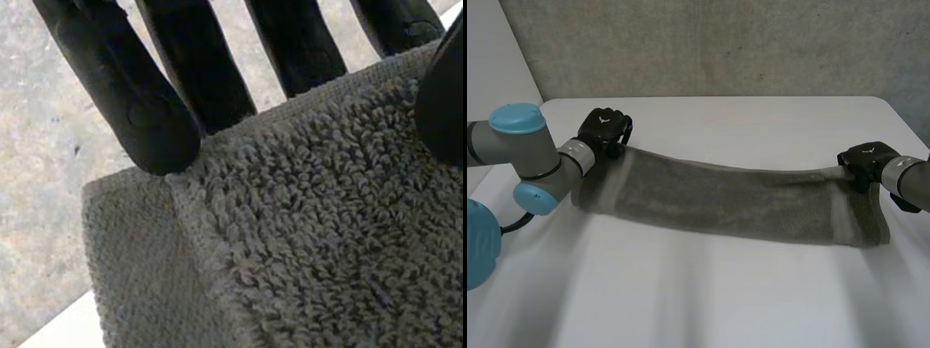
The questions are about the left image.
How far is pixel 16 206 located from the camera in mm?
472

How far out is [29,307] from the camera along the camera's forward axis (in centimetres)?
48.0

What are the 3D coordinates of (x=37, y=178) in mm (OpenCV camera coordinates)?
(-150, 3, 476)

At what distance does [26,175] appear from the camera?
473mm

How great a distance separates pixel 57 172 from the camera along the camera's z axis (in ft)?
1.573

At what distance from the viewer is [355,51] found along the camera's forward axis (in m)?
0.561

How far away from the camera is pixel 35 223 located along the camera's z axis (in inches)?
18.79

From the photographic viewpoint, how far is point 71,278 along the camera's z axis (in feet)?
1.601

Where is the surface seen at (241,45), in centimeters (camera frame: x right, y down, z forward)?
(1.0, -11.8, 52.2)

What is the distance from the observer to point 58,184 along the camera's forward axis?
18.92 inches

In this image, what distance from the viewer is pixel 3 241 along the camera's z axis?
1.544ft
